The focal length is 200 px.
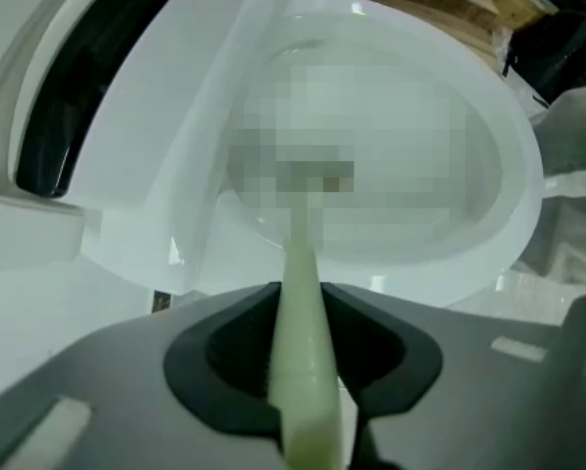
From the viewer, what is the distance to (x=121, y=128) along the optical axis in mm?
92

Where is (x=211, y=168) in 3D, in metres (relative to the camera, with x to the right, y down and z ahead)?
(-0.065, -0.050, 0.147)

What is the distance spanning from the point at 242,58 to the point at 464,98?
0.959 feet

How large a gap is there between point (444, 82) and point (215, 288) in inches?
14.67

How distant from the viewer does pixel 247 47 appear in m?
0.134

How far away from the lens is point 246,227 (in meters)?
0.176

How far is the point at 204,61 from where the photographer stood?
0.119 m

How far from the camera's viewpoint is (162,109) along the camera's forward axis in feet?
0.362

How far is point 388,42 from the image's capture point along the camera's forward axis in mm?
174

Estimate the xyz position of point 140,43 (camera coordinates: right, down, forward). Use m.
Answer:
(-0.099, -0.112, 0.072)

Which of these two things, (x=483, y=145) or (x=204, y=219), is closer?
(x=204, y=219)

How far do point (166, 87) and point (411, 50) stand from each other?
29.2 centimetres

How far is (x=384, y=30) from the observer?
16.3 centimetres

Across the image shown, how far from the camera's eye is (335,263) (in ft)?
0.569

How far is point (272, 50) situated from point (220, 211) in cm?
22.6

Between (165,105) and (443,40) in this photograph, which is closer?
(165,105)

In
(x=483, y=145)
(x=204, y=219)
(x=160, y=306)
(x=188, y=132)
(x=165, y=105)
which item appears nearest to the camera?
(x=165, y=105)
